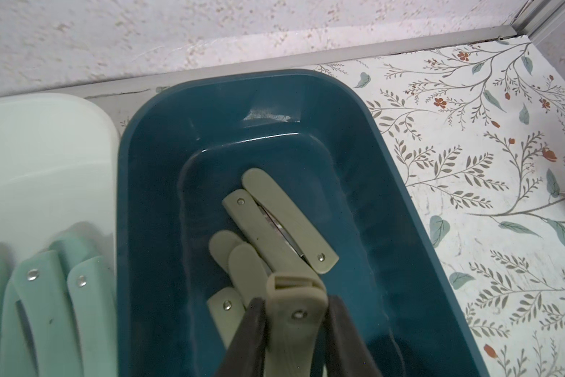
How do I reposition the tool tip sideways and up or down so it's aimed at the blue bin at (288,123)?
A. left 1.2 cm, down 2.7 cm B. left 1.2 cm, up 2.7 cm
B

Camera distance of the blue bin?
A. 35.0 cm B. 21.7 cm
B

